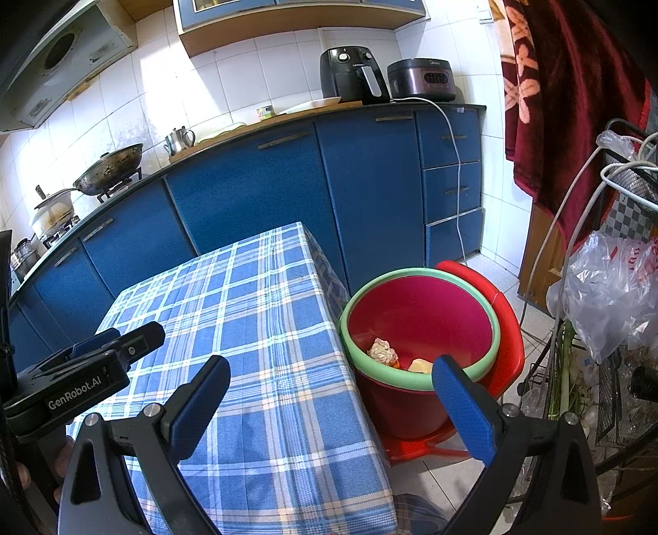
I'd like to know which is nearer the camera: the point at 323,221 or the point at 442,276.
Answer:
The point at 442,276.
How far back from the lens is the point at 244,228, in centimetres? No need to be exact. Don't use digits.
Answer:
Seventy-three centimetres.
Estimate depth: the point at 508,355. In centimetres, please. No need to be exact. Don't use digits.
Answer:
Twenty-eight centimetres.
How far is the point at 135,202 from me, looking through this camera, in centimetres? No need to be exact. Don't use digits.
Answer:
Fifty-five centimetres.
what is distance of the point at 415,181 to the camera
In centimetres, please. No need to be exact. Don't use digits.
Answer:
Eighty-five centimetres.
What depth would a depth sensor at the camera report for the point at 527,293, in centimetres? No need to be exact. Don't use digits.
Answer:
Forty-six centimetres.
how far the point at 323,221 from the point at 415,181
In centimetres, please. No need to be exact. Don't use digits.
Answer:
Thirty-nine centimetres.
